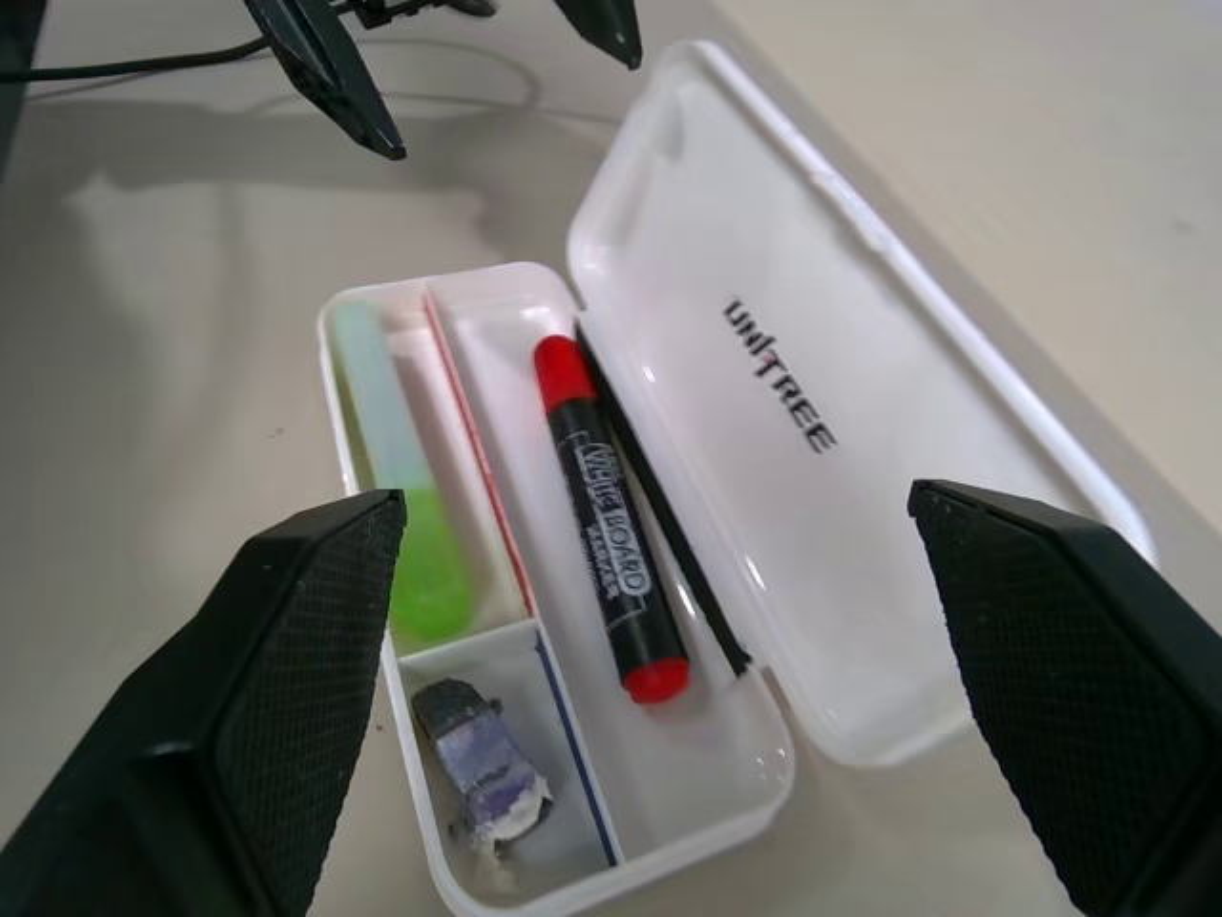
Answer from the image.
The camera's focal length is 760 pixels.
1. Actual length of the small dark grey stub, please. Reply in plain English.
The maximum extent of the small dark grey stub is roughly 1.5 inches.
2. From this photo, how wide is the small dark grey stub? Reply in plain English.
The physical width of the small dark grey stub comes out to 0.7 inches.
